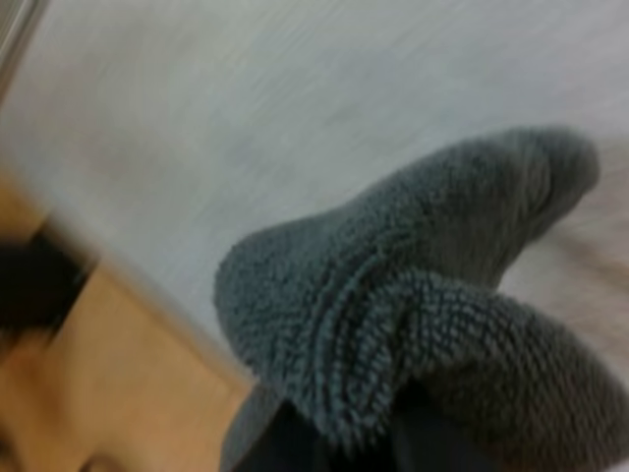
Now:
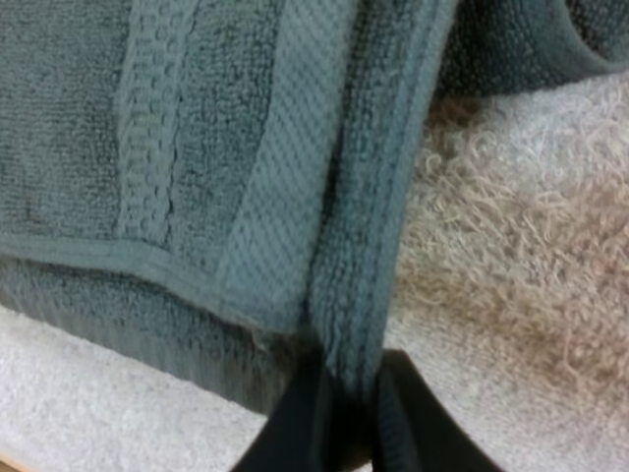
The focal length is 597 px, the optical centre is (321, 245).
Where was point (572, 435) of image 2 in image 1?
out of view
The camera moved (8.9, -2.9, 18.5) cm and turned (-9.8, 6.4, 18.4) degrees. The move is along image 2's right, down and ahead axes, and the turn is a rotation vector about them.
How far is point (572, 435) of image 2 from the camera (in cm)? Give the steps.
Match in image 1: out of view, so can't triangulate
Depth by eye ≈ 17.4 cm
